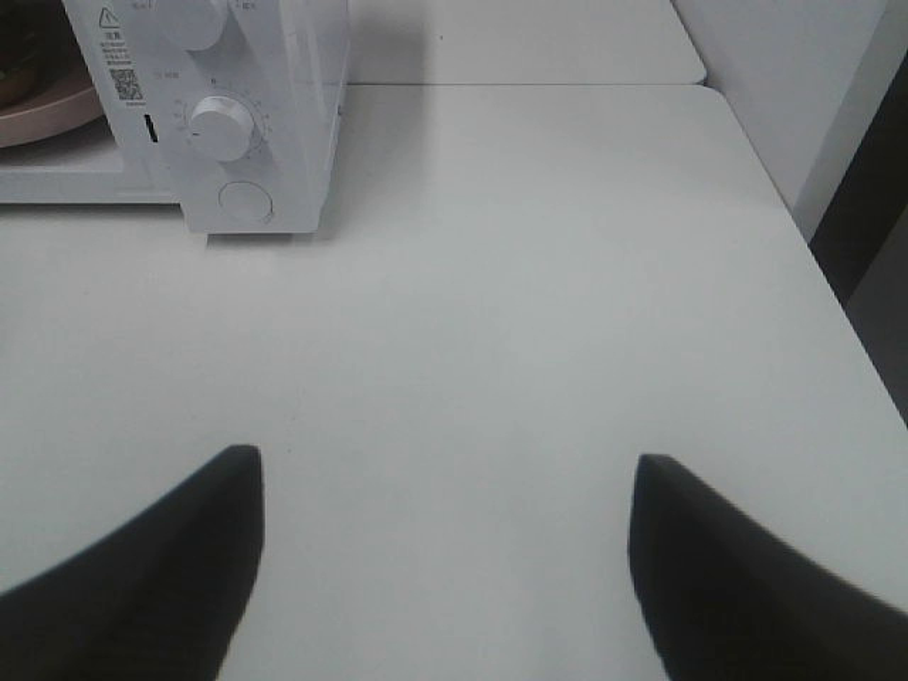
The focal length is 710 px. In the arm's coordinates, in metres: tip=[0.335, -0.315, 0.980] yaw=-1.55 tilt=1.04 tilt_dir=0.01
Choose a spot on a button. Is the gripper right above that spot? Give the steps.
Button: at (244, 203)
Spot straight below the gripper: below the picture
Gap right in the picture: about -0.134 m
Gap up in the picture: about 0.321 m
Picture right, in the arm's axes = (cos(yaw), sin(yaw)) = (cos(-1.55), sin(-1.55)) = (0.021, -1.000)
Picture up, in the arm's axes = (-sin(yaw), cos(yaw)) = (1.000, 0.021)
Move = gap right * picture right + gap up * picture up = -0.134 * (0.021, -1.000) + 0.321 * (1.000, 0.021) = (0.318, 0.141) m
New position = tip + move = (0.335, -0.315) + (0.318, 0.141) = (0.653, -0.174) m
Distance to move = sqrt(0.318^2 + 0.141^2) = 0.348 m
Lined up (within 0.02 m)? 0.348 >= 0.02, so no
